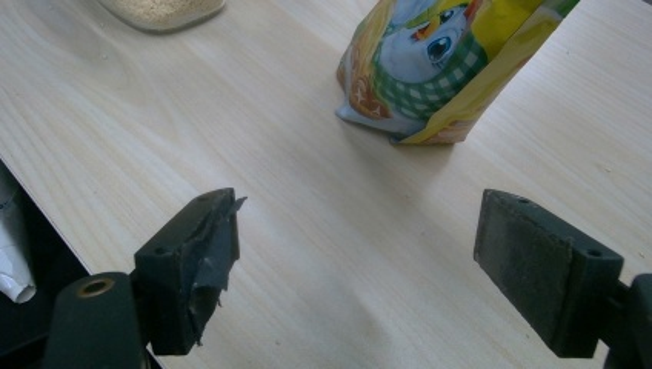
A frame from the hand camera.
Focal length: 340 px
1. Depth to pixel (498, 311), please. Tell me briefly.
Roughly 6.0 inches from the viewpoint.
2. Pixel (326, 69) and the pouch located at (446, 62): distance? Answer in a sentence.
The distance is about 4.3 inches.
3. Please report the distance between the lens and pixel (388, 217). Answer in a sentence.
It's roughly 6.6 inches from the lens.
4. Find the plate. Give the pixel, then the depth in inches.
The camera can't see the plate from here.
